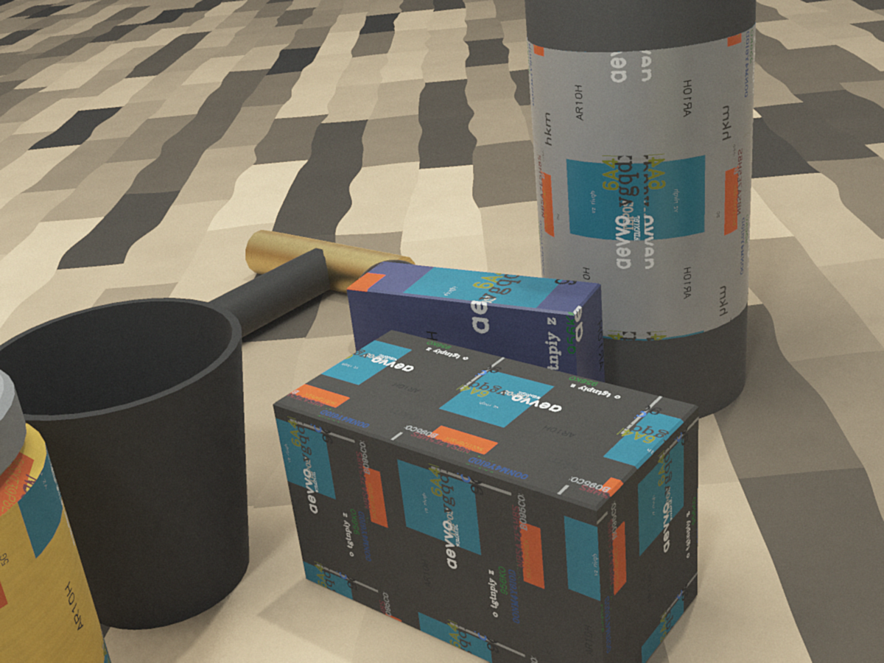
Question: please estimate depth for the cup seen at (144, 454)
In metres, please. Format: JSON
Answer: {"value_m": 0.320}

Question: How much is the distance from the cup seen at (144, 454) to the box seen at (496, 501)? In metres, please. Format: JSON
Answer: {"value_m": 0.109}

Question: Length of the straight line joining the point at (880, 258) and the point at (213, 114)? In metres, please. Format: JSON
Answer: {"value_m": 0.687}

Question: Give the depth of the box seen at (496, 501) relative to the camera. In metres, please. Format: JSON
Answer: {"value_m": 0.295}

